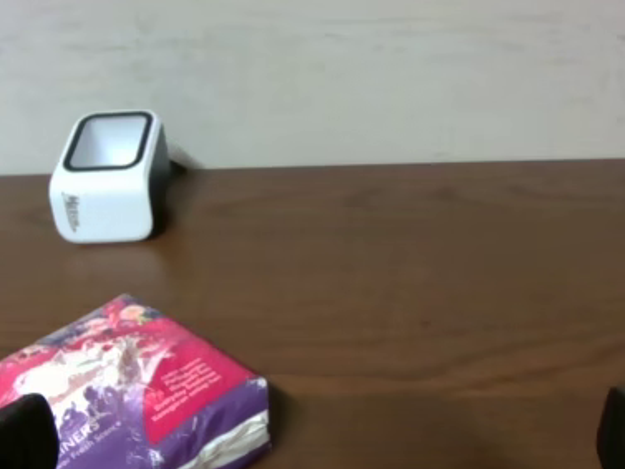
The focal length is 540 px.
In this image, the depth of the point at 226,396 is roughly 24.7 cm.
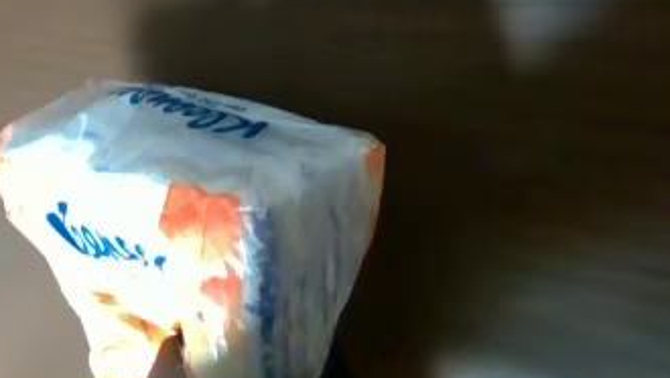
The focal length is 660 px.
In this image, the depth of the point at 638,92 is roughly 6.8 cm.
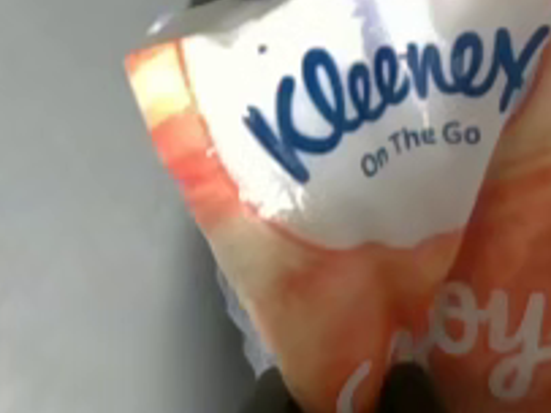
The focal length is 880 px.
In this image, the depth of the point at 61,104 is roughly 10.6 cm.
